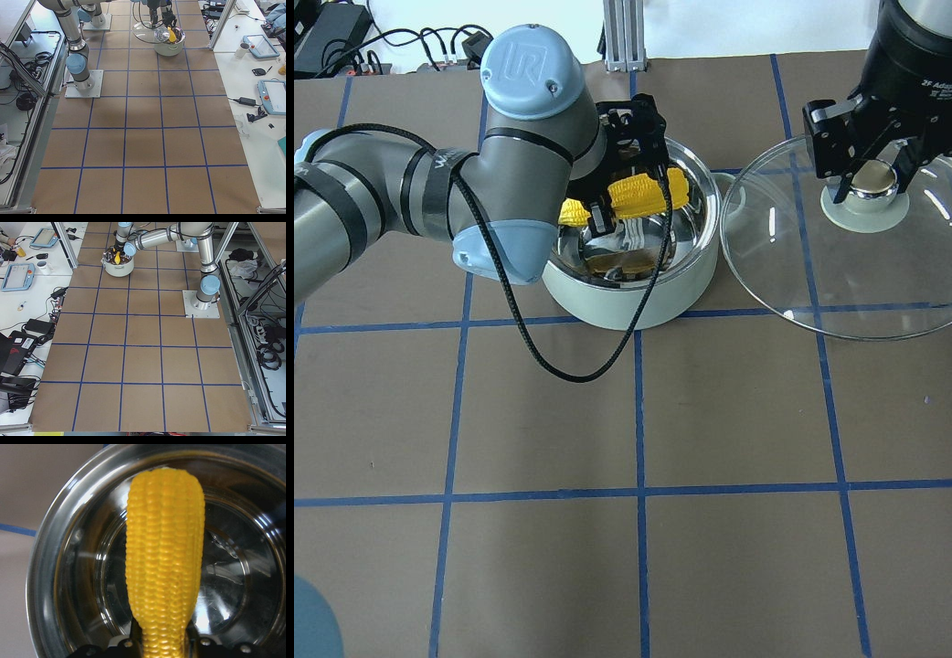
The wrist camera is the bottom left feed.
What two moves in the plane normal to the approach direction would put the TCP in line with the corn at (165, 555), in m? Round it. Answer in JSON. Positive means left and up.

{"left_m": 0.00, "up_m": 0.06}

What's the depth of the corn at (165, 555) in this frame, in m? Round it. Answer in JSON.

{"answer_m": 0.13}

